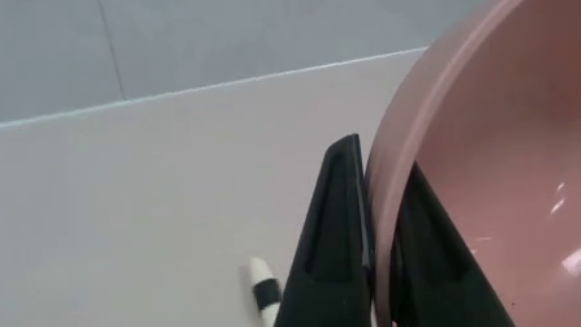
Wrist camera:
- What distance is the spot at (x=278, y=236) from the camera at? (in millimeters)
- ~446 millimeters.
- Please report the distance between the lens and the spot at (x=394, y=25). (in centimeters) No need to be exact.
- ~78 centimeters.
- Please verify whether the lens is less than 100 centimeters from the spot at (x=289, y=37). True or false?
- True.
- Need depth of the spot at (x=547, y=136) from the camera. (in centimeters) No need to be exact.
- ~14 centimeters.
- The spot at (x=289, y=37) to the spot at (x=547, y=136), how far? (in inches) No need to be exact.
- ~24 inches.
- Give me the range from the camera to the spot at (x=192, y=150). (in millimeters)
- ~565 millimeters.
